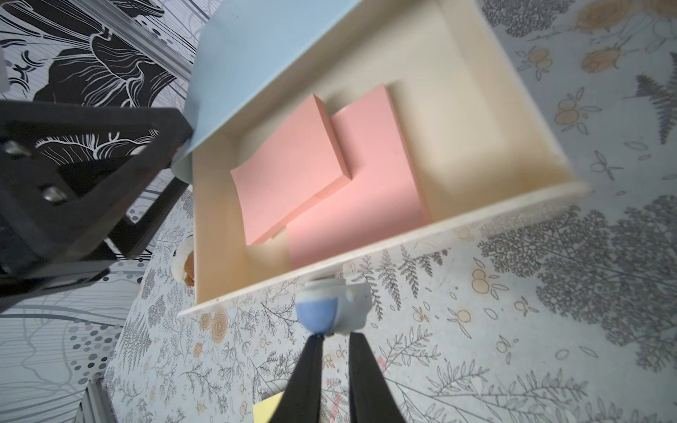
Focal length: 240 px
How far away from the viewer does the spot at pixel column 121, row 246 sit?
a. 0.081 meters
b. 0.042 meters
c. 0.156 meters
c

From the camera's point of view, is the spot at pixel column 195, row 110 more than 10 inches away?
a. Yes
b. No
b

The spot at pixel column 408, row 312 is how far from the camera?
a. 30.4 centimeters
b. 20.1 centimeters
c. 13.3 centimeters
b

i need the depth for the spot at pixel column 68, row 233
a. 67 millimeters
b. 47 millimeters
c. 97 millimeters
c

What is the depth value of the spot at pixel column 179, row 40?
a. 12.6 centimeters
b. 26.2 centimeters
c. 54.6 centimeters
c

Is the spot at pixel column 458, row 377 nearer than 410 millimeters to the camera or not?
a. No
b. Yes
b

